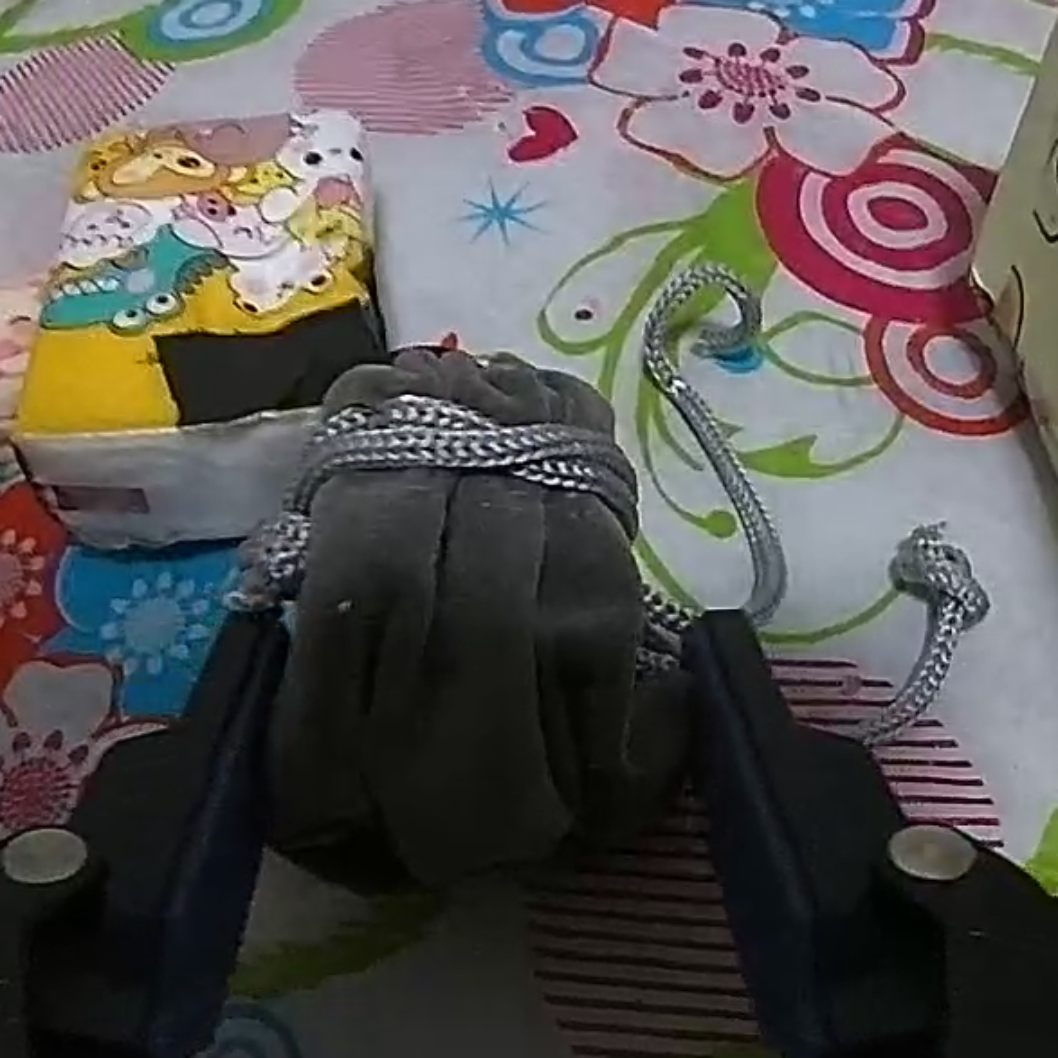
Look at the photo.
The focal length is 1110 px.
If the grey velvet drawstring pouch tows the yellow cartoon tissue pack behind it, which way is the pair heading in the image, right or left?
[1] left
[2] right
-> 2
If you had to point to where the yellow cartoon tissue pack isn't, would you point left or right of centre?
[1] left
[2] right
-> 2
